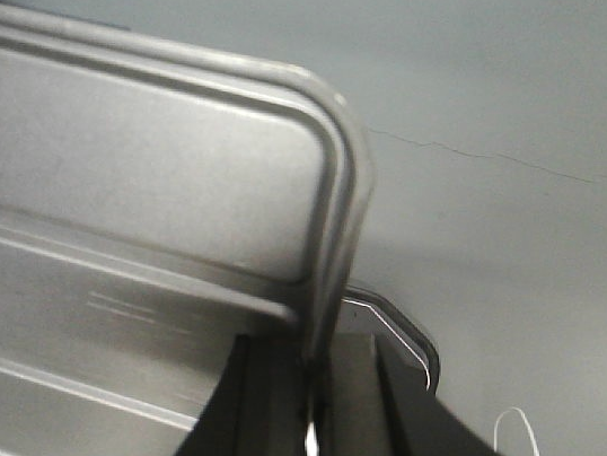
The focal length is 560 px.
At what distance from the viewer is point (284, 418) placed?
88 millimetres

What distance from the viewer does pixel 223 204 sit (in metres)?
0.118

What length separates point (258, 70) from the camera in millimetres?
109

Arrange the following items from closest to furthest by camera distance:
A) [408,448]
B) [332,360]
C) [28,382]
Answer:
[408,448], [332,360], [28,382]

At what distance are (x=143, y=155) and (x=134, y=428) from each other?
7.4 cm

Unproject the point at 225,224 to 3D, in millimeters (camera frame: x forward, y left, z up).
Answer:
(114, 16, 1)

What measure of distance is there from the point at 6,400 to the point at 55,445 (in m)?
0.018

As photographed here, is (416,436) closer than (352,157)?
Yes

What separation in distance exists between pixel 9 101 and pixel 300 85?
59 millimetres

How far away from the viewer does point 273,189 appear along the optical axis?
0.377 feet

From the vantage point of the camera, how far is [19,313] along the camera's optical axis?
0.129 m

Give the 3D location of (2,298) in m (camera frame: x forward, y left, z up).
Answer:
(0.128, 0.068, -0.016)

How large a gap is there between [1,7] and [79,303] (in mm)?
64

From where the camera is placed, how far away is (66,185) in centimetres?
11.1

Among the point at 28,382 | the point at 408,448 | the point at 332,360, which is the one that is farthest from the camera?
the point at 28,382

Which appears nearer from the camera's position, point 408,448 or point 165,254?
point 408,448

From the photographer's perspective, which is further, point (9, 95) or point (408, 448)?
point (9, 95)

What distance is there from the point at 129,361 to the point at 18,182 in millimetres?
47

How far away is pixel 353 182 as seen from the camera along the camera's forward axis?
0.110 meters

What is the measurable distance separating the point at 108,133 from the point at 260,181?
0.100ft

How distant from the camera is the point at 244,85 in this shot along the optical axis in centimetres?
11.0

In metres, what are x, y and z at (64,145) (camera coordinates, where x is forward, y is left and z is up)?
(0.109, 0.046, 0.016)

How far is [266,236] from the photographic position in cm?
11.8
